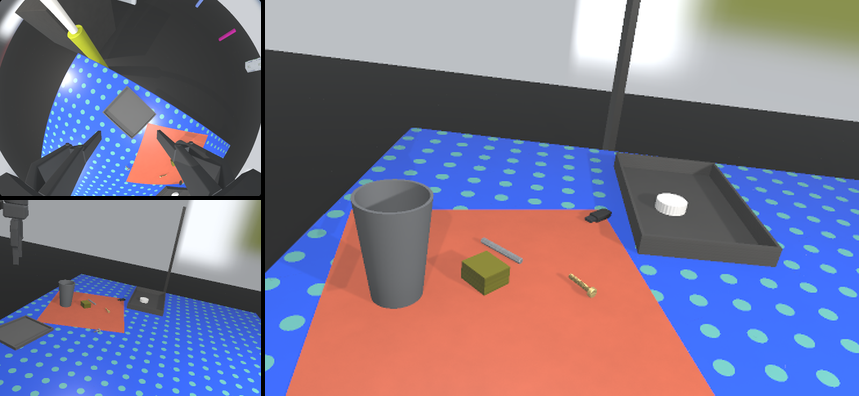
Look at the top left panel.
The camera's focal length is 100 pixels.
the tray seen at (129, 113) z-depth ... 40.1 cm
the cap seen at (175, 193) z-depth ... 39.6 cm
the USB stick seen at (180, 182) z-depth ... 40.4 cm
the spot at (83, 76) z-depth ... 39.8 cm
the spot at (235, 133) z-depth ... 124.8 cm
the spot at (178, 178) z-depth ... 41.3 cm
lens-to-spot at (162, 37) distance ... 119.2 cm
